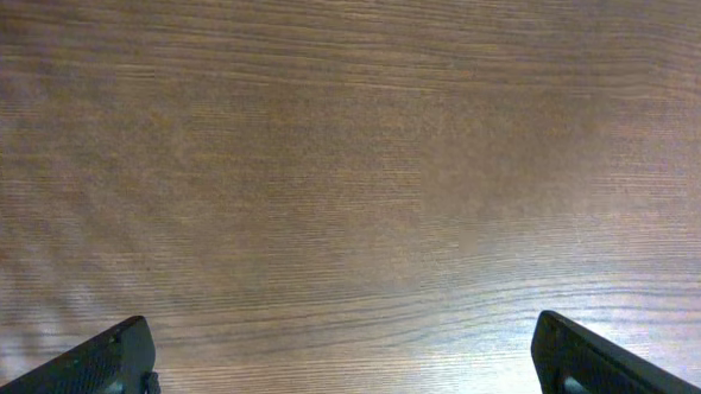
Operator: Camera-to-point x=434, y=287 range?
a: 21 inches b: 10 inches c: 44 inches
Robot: b
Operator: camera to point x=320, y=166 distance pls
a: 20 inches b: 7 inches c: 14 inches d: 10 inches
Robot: d
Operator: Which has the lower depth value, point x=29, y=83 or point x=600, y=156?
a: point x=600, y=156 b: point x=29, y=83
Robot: b
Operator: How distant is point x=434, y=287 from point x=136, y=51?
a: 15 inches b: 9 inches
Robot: b
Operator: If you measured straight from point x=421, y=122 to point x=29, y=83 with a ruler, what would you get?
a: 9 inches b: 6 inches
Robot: a
